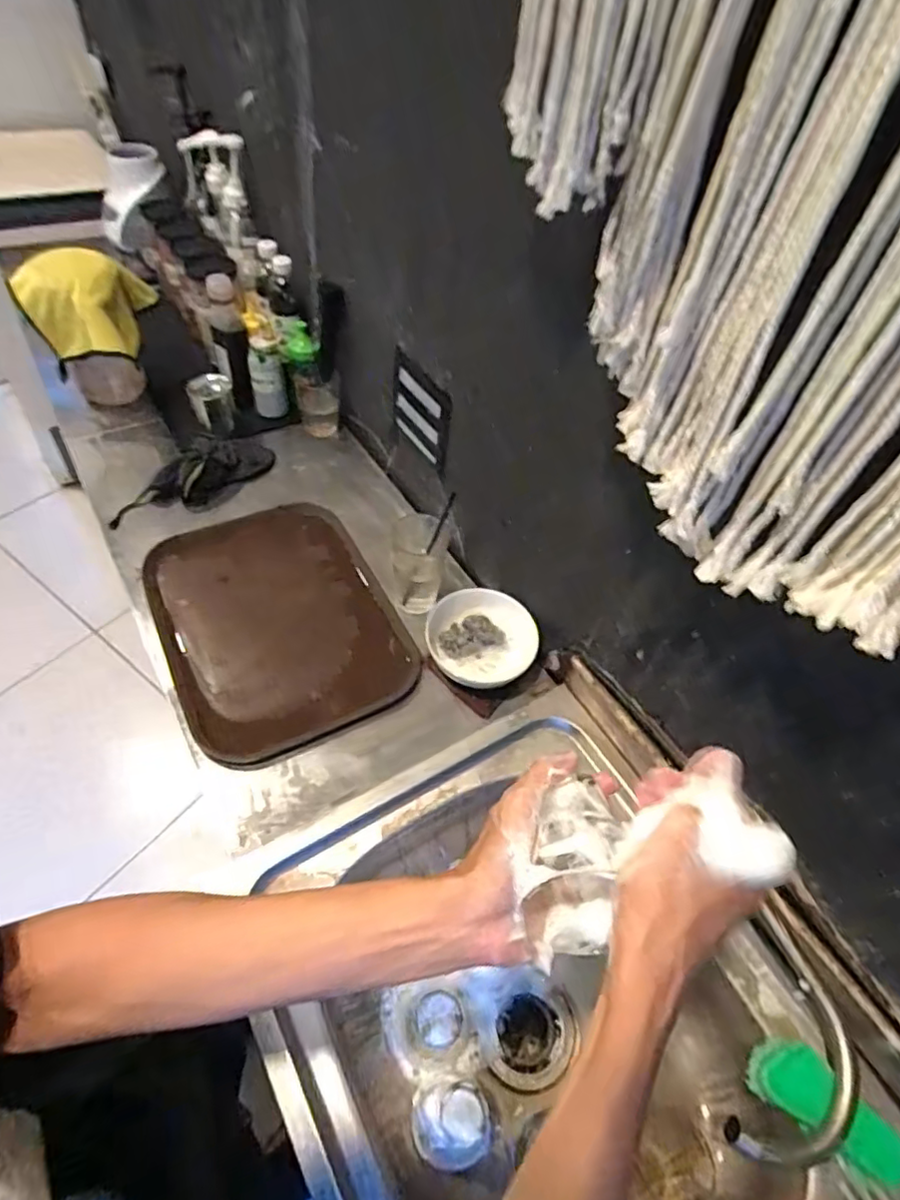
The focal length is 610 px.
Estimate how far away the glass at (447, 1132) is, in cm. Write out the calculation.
Edges: (450, 1080), (450, 1174)
Physical size ≈ 9.2 cm
Size in pixels = 1174 - 1080 = 94 px
Depth = focal length * physical size / size in pixels = 610 * 9.2 / 94 = 59.7 cm
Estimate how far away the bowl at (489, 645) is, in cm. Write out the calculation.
Edges: (424, 638), (540, 638)
Physical size ≈ 16.0 cm
Size in pixels = 540 - 424 = 116 px
Depth = focal length * physical size / size in pixels = 610 * 16.0 / 116 = 84.1 cm
